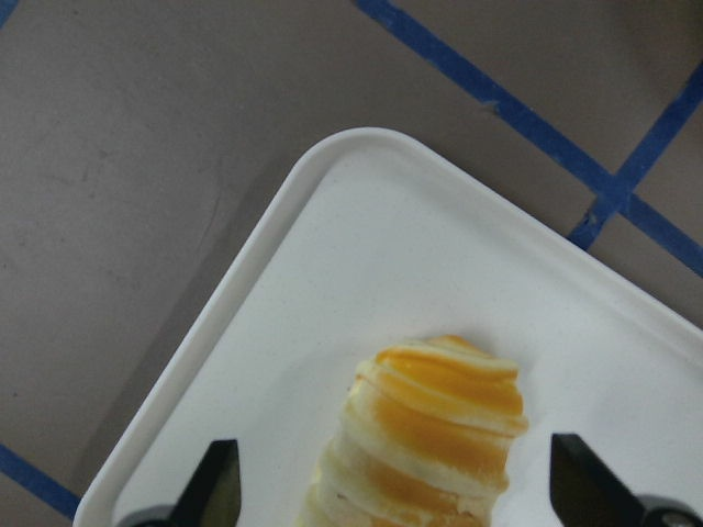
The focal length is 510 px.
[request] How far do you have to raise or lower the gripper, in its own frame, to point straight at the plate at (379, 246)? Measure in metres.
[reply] 0.061 up
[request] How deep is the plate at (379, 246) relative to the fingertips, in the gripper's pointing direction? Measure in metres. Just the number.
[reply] 0.049
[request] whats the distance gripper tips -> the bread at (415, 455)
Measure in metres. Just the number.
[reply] 0.013
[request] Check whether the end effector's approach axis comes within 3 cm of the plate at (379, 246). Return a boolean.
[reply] False
